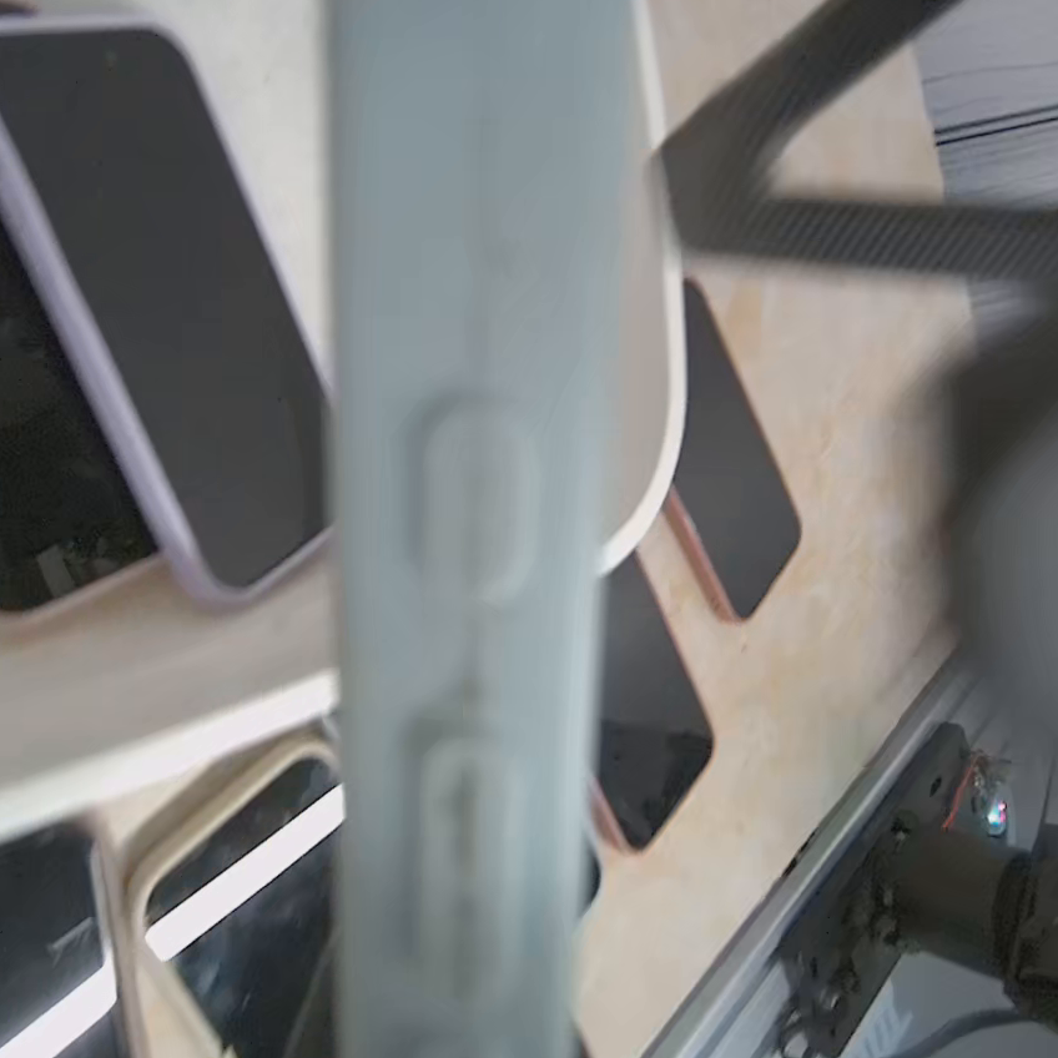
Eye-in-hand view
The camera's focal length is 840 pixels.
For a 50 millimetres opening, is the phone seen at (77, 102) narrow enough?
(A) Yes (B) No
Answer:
B
